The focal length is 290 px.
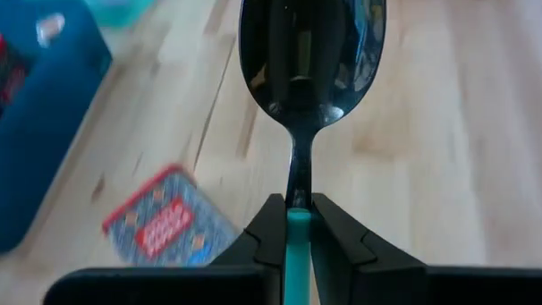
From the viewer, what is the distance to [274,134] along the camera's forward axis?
0.260 metres

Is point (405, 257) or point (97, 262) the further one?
point (97, 262)

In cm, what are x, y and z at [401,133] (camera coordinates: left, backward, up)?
(-11.0, -24.4, 1.6)

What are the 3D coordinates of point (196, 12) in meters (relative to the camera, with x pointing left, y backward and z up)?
(0.094, -0.362, 0.176)

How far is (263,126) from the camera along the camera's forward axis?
10.46 inches

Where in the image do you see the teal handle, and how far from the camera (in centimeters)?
[297,225], 8.8 centimeters

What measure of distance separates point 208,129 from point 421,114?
0.191m

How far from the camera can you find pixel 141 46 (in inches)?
13.51

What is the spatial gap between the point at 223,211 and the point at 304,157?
0.155m

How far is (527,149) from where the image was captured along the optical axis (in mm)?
223

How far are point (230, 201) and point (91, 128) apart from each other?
0.172m

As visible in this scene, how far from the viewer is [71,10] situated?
11.71 inches

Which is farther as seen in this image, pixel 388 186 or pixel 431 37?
pixel 431 37

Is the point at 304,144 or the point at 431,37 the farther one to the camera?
the point at 431,37

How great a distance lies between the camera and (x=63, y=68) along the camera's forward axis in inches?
10.52

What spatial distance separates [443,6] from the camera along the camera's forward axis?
0.312 m

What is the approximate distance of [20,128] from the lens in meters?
0.229

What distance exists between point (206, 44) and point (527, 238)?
0.336 meters

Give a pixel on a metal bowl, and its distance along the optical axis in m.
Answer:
[312,54], 0.081 m
